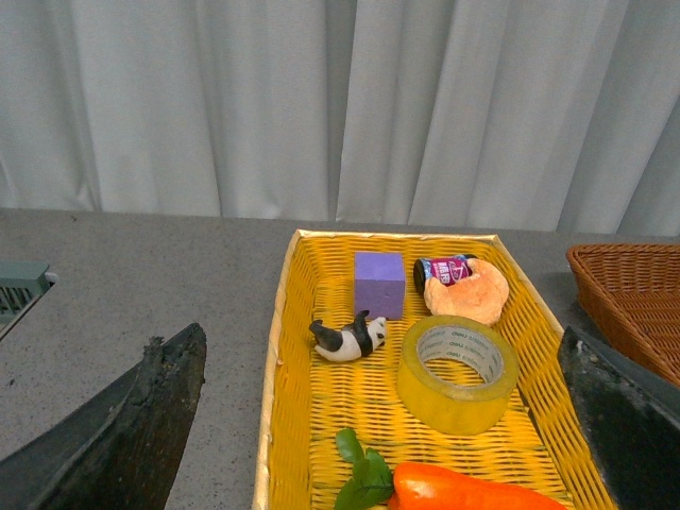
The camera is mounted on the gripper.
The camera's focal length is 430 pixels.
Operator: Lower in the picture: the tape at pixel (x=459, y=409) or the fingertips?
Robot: The tape at pixel (x=459, y=409) is lower in the picture.
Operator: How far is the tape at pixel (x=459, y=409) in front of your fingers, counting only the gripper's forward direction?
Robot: That'd be 17.0 cm.
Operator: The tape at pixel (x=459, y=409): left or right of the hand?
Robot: Right, no doubt.
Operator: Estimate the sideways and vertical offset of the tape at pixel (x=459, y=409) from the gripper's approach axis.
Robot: You'd move 9.2 cm right and 22.2 cm down.
